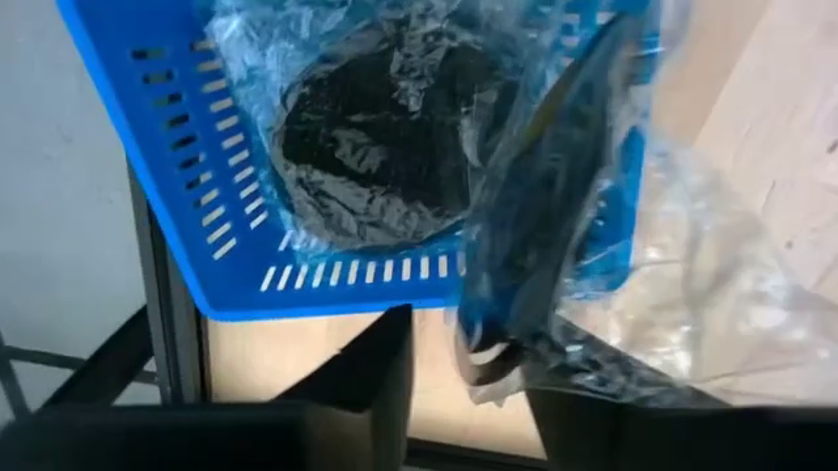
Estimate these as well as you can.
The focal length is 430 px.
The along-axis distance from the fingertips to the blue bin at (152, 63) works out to 47 mm.
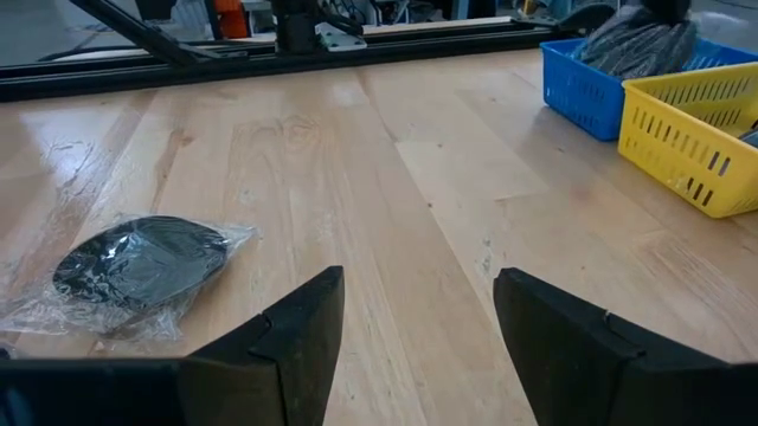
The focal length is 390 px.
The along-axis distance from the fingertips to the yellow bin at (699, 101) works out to 229 mm.
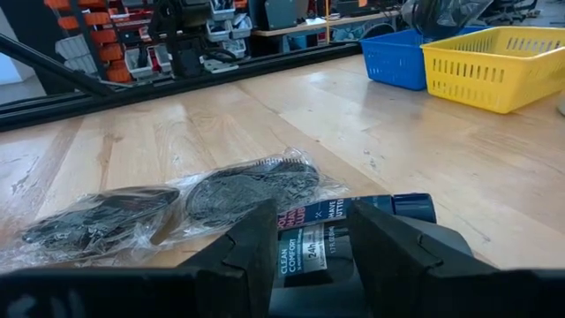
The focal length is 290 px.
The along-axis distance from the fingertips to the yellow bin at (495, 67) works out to 178 mm.
